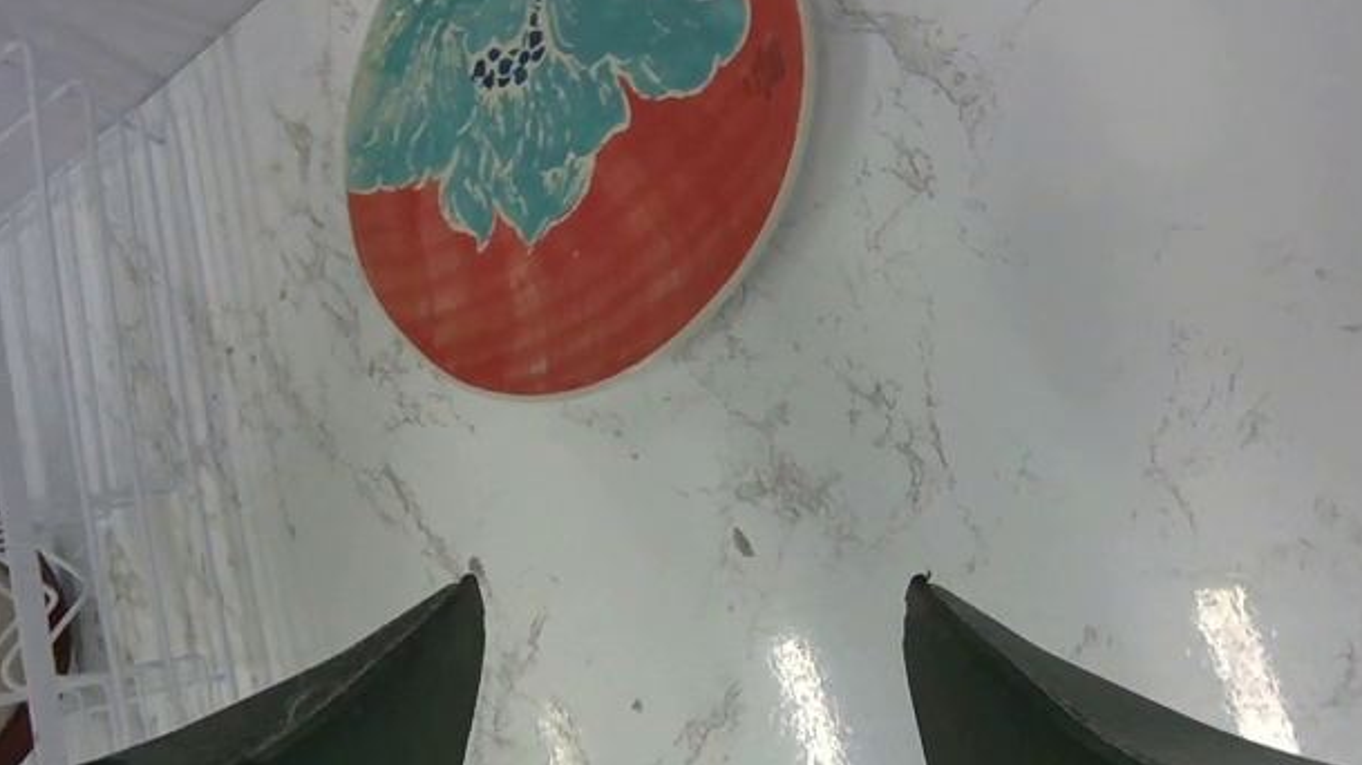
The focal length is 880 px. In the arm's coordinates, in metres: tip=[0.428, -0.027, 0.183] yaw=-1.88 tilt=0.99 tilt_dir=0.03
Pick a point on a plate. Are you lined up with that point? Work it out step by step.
Plate: at (575, 139)
Going straight down, the gripper lands at: (917, 560)
Error right in the picture ≈ -0.128 m
Error up in the picture ≈ 0.166 m
Picture right, in the arm's axes = (cos(yaw), sin(yaw)) = (cos(-1.88), sin(-1.88)) = (-0.304, -0.953)
Picture up, in the arm's axes = (-sin(yaw), cos(yaw)) = (0.953, -0.304)
Move = error right * picture right + error up * picture up = -0.128 * (-0.304, -0.953) + 0.166 * (0.953, -0.304) = (0.197, 0.072) m
New position = tip + move = (0.428, -0.027) + (0.197, 0.072) = (0.625, 0.045) m
Length of the move = sqrt(0.197^2 + 0.072^2) = 0.210 m
Lined up (within 0.02 m)? 0.210 >= 0.02, so no
